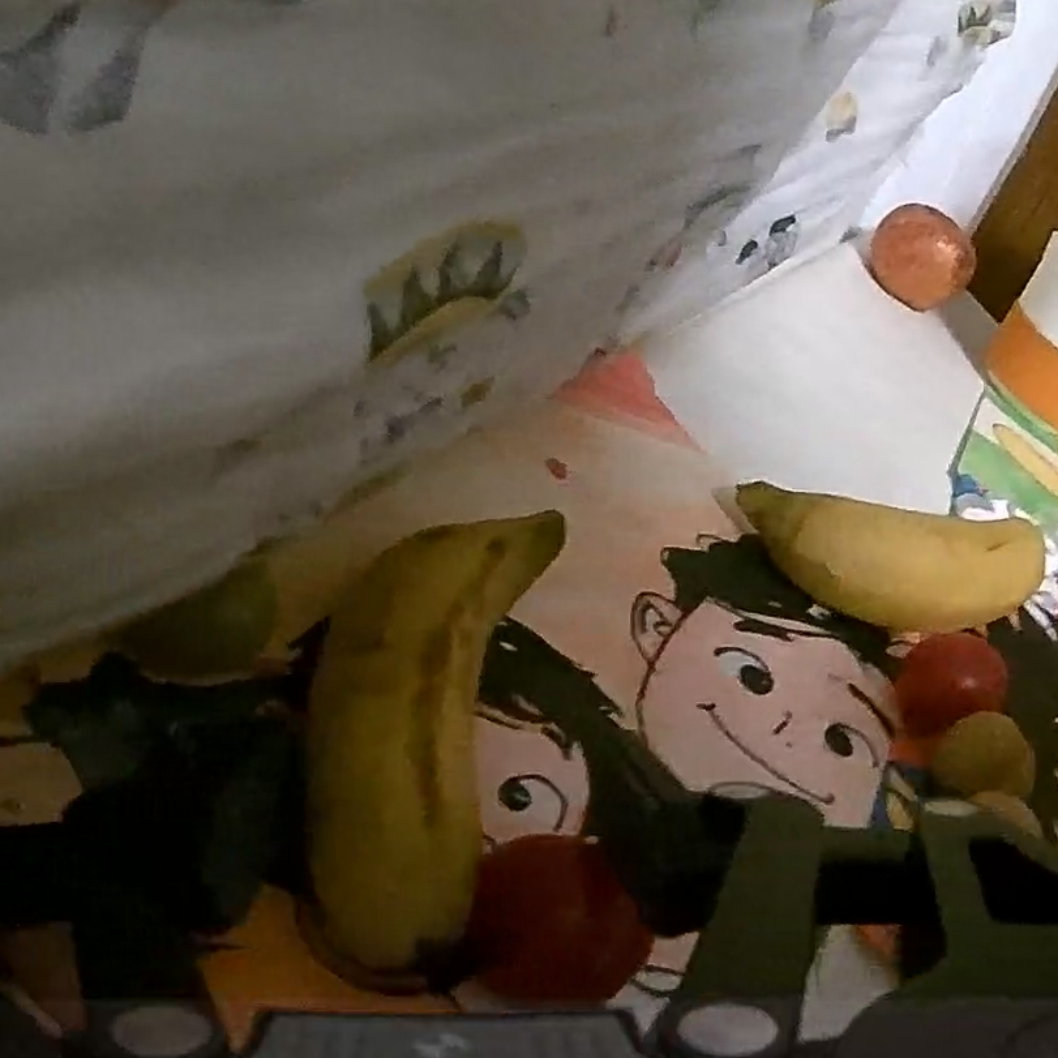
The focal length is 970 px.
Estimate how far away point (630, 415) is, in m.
0.28
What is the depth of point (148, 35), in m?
0.07
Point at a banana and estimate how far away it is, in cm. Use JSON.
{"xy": [394, 832], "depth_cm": 13.9}
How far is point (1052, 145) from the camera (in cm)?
47.6
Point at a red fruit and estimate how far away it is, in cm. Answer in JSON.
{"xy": [952, 680], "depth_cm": 22.7}
